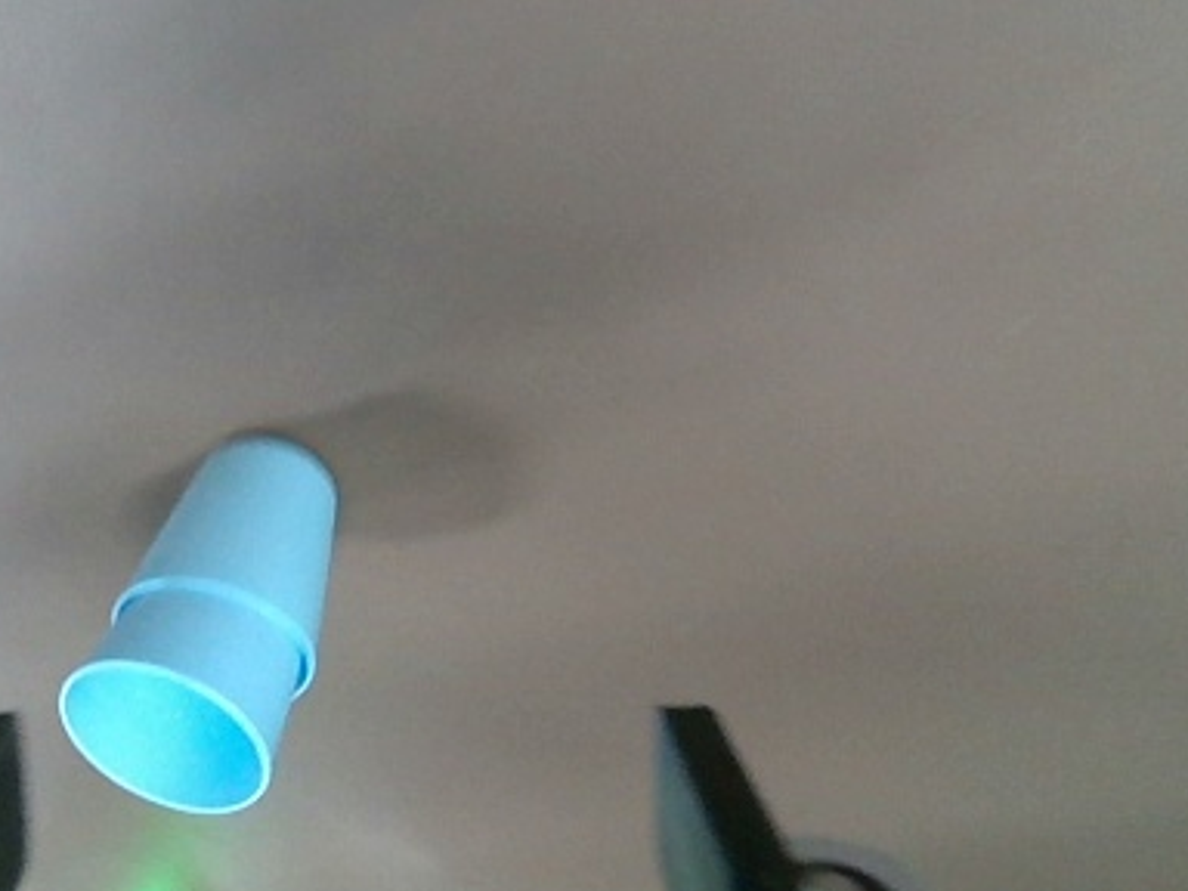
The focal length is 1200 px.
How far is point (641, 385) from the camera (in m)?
0.433
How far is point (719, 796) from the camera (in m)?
0.126
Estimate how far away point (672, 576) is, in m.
0.496
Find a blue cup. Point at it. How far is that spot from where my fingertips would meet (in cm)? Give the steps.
Where the fingertips would meet: at (346, 734), depth ≈ 16.4 cm
Blue cup: at (208, 620), depth ≈ 39.6 cm
Ahead = object depth - fingertip depth = 39.6 - 16.4 = 23.2 cm
Right of the fingertips ≈ -6.1 cm
Down from the fingertips ≈ 4.7 cm
Straight-line distance = √(ahead² + right² + down²) = √(23.2² + (-6.1)² + 4.7²) = 24.4 cm
